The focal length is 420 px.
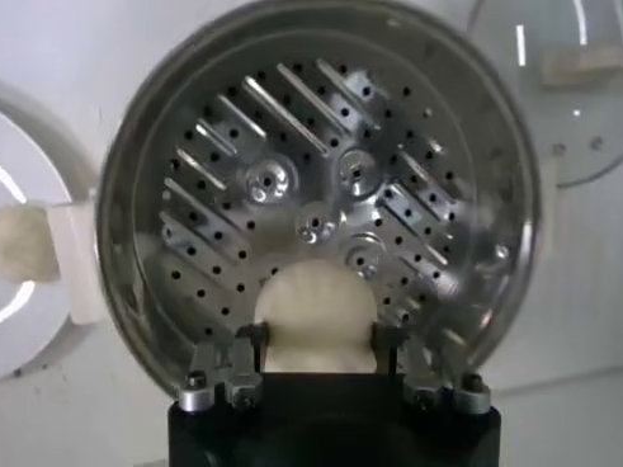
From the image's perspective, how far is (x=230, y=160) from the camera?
315mm

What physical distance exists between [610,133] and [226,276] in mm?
516

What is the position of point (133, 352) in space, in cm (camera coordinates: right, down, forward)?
(-11.1, 7.4, 25.6)

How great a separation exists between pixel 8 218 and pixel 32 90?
0.432 feet

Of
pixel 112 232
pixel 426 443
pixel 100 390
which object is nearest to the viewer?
pixel 426 443

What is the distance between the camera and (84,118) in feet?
1.370

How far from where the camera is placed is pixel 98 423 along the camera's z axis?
0.489 meters

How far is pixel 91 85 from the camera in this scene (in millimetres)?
413

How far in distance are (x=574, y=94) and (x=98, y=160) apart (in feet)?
1.831

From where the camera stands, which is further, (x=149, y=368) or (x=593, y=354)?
(x=593, y=354)

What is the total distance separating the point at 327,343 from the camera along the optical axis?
9.21 inches

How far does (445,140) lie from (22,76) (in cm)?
40.7

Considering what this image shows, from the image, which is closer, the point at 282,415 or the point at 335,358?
the point at 282,415

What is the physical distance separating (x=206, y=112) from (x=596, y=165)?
50.4 centimetres

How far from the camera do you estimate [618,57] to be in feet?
1.440

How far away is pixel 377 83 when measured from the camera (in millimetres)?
326

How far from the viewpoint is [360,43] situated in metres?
0.308

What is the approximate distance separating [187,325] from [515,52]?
467mm

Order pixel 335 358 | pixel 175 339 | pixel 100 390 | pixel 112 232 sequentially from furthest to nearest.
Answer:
pixel 100 390, pixel 175 339, pixel 112 232, pixel 335 358

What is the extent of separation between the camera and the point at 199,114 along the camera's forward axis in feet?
0.993

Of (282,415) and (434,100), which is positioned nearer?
(282,415)

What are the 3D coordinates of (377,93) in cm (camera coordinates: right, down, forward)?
(5.1, -11.0, 32.8)

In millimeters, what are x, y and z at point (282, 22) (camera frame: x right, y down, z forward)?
(-18, -131, 257)
